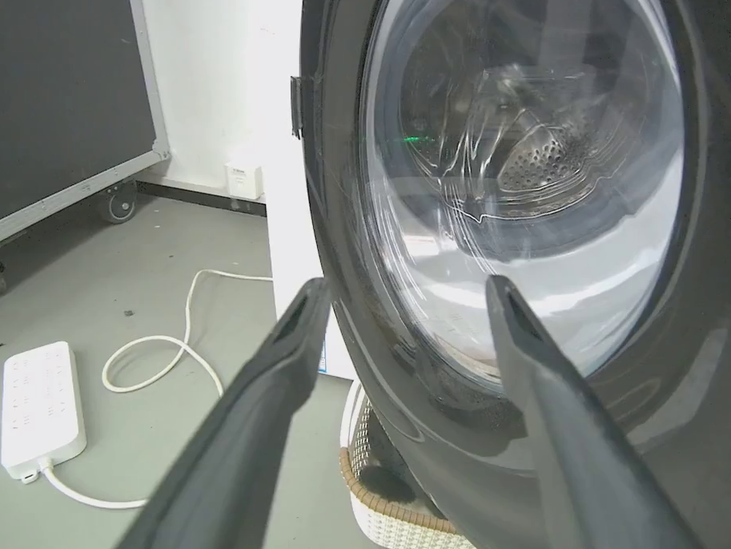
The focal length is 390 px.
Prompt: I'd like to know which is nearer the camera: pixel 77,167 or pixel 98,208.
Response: pixel 77,167

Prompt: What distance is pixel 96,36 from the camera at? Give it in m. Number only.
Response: 0.908

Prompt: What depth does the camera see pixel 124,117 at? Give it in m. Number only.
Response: 1.044

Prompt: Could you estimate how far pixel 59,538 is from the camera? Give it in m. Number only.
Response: 0.516

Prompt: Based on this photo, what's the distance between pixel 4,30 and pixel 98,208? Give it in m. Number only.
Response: 0.488

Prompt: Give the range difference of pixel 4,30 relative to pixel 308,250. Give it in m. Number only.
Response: 0.178

